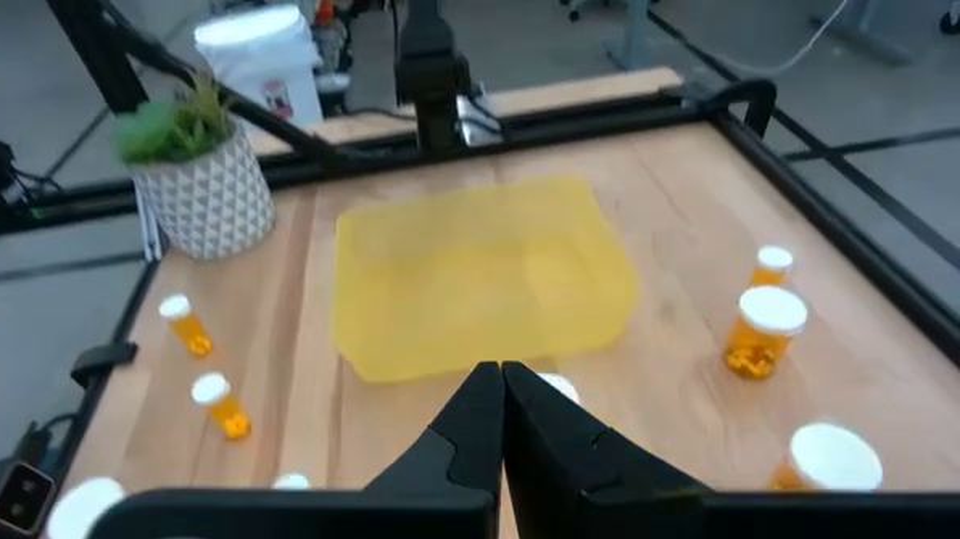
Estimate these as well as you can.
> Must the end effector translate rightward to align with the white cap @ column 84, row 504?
No
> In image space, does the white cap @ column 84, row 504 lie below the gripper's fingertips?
Yes.
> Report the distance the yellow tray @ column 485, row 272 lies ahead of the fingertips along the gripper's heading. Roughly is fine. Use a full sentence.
The approach depth from the fingertips to the yellow tray @ column 485, row 272 is about 42 cm.
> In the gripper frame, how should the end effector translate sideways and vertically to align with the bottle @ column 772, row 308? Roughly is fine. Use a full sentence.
To line the gripper up with the bottle @ column 772, row 308 in its own frame, it should move 23 cm to the right and 9 cm down.
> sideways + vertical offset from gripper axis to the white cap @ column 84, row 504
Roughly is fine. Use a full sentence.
To line the gripper up with the white cap @ column 84, row 504 in its own frame, it should move 25 cm to the left and 19 cm down.
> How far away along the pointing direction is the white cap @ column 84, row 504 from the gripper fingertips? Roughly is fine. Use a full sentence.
The forward distance from the fingertips along the gripper's pointing direction to the white cap @ column 84, row 504 is 17 cm.
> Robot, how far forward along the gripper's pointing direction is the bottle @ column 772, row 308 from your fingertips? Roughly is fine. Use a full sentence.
The bottle @ column 772, row 308 lies ahead of the gripper tips, along the gripper axis, by 26 cm.
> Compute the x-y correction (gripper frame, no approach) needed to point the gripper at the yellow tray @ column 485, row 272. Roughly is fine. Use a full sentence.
In the gripper frame, pointing the fingers straight at the yellow tray @ column 485, row 272 calls for a shift of 3 cm to the right and 11 cm down.
